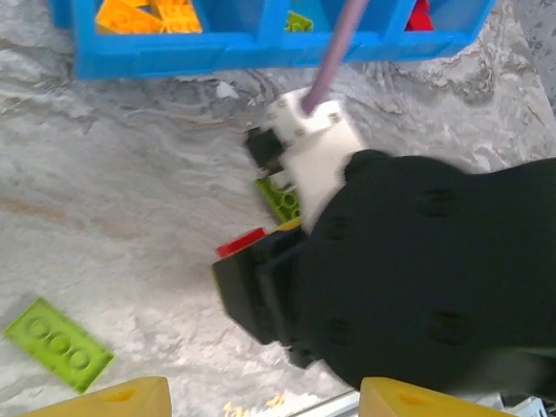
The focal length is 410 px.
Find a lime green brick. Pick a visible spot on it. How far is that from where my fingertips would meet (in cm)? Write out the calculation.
Where the fingertips would meet: at (266, 399), depth ~ 9.3 cm
Lime green brick: at (42, 332), depth ~ 26.3 cm
Ahead = object depth - fingertip depth = 26.3 - 9.3 = 17.0 cm
Right of the fingertips ~ -14.2 cm
Down from the fingertips ~ 2.2 cm
Distance = sqrt(ahead**2 + right**2 + down**2) = sqrt(17.0**2 + (-14.2)**2 + 2.2**2) = 22.3 cm
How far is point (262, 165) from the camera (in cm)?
20.3
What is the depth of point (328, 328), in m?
0.11
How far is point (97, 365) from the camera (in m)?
0.27
